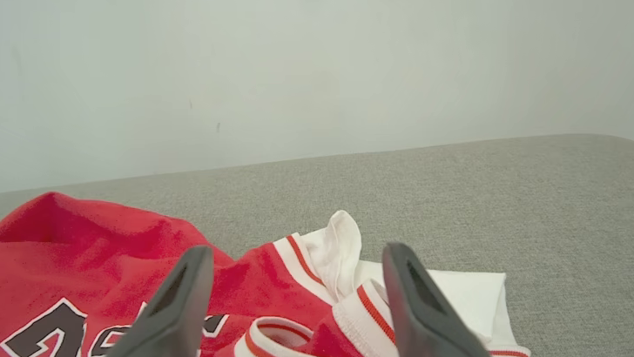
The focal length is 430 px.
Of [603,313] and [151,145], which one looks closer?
[603,313]

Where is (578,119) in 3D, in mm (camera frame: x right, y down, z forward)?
(377, -84, 630)

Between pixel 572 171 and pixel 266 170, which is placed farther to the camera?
pixel 266 170

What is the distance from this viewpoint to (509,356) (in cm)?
18.8

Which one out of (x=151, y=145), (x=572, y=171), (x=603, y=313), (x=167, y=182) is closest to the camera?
(x=603, y=313)

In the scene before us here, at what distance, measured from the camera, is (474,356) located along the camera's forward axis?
0.237 ft

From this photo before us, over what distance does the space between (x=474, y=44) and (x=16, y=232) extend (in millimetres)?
566

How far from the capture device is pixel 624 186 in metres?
0.35

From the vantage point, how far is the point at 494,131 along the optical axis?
2.107 ft

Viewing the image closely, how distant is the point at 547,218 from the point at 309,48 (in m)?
0.41

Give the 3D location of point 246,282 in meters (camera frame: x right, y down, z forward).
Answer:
(-0.042, 0.062, 0.249)

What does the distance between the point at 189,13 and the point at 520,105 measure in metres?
0.47

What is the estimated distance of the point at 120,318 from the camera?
0.25 m

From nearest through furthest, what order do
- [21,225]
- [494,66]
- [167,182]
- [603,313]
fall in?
1. [603,313]
2. [21,225]
3. [167,182]
4. [494,66]

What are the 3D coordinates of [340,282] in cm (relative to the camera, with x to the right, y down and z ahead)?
(1.4, 5.8, 23.3)

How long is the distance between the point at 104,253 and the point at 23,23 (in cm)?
48.7

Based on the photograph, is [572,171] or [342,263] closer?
[342,263]

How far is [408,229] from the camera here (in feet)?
1.02

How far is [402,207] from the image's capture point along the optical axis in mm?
343

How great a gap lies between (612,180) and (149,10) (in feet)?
1.90

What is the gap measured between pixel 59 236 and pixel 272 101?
1.279 feet

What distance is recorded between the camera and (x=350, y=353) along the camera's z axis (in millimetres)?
170

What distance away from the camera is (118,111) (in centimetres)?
65.8
